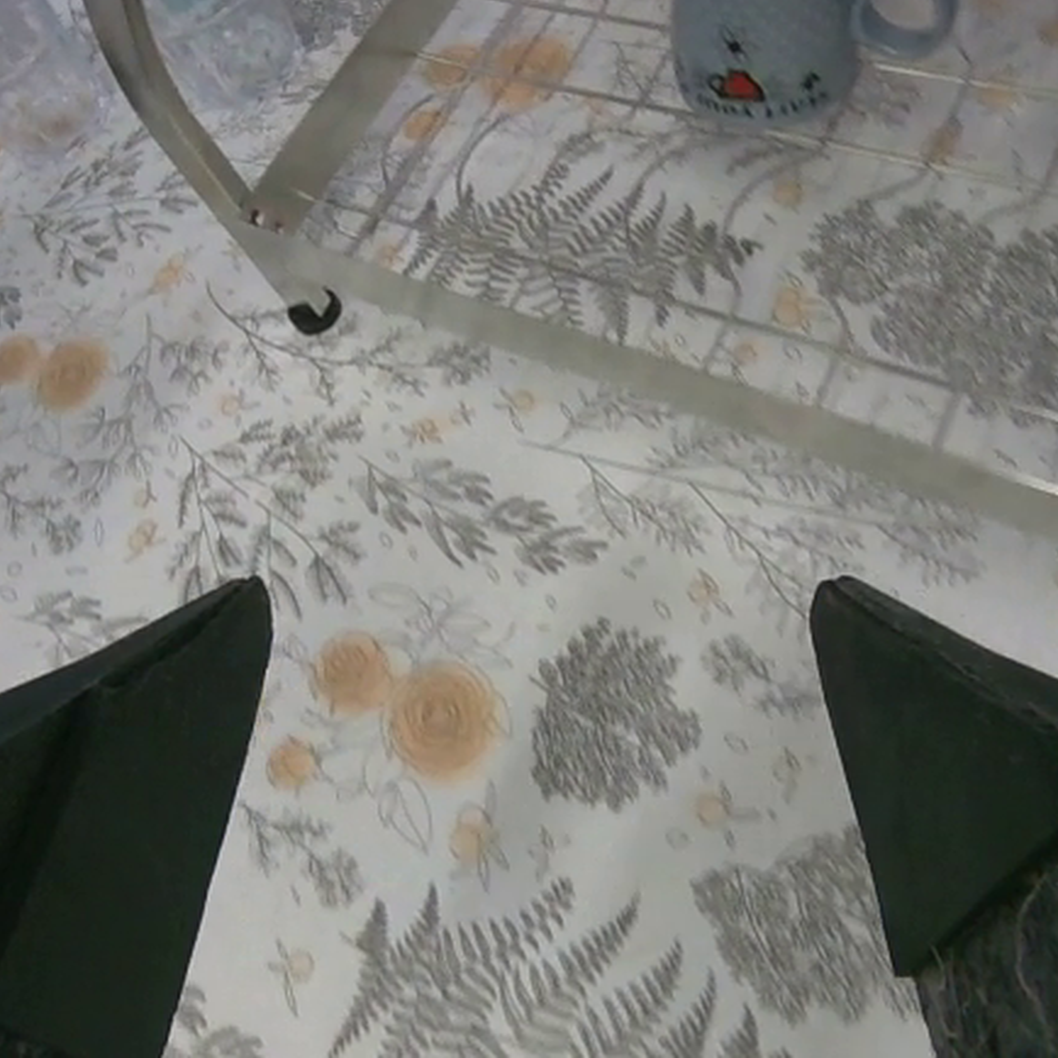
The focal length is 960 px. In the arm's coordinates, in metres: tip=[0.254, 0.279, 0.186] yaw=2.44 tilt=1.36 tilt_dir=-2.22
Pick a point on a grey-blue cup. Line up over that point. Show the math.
Grey-blue cup: pixel (773, 23)
Where the gripper would land: (696, 795)
Gap right in the picture ≈ 0.055 m
Gap up in the picture ≈ 0.225 m
Picture right, in the arm's axes = (cos(yaw), sin(yaw)) = (cos(2.44), sin(2.44)) = (-0.764, 0.645)
Picture up, in the arm's axes = (-sin(yaw), cos(yaw)) = (-0.645, -0.764)
Move = gap right × picture right + gap up × picture up = 0.055 × (-0.764, 0.645) + 0.225 × (-0.645, -0.764) = (-0.187, -0.136) m
New position = tip + move = (0.254, 0.279) + (-0.187, -0.136) = (0.067, 0.143) m
Distance to move = √((-0.187)² + (-0.136)²) = 0.231 m
Lined up before the move (within 0.02 m)? 0.231 ≥ 0.02, so no
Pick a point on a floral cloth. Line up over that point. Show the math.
Floral cloth: pixel (542, 820)
Where the gripper would land: (696, 795)
Gap right in the picture ≈ -0.050 m
Gap up in the picture ≈ -0.006 m
Picture right, in the arm's axes = (cos(yaw), sin(yaw)) = (cos(2.44), sin(2.44)) = (-0.764, 0.645)
Picture up, in the arm's axes = (-sin(yaw), cos(yaw)) = (-0.645, -0.764)
Move = gap right × picture right + gap up × picture up = -0.050 × (-0.764, 0.645) + (-0.006) × (-0.645, -0.764) = (0.042, -0.028) m
New position = tip + move = (0.254, 0.279) + (0.042, -0.028) = (0.296, 0.251) m
Distance to move = √(0.042² + (-0.028)²) = 0.050 m
Lined up before the move (within 0.02 m)? 0.050 ≥ 0.02, so no
